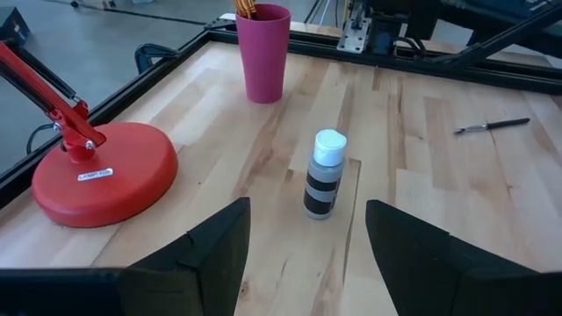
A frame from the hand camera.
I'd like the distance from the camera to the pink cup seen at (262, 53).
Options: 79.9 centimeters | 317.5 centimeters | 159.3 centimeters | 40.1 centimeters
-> 40.1 centimeters
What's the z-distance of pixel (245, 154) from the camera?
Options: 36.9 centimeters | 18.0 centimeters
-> 36.9 centimeters
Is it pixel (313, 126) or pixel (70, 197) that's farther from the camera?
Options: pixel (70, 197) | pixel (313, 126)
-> pixel (313, 126)
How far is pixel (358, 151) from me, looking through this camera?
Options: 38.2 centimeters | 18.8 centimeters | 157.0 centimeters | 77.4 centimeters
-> 38.2 centimeters
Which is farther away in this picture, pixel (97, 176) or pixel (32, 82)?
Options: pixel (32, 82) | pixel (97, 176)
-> pixel (97, 176)
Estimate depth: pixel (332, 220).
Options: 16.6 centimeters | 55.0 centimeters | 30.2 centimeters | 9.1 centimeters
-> 30.2 centimeters
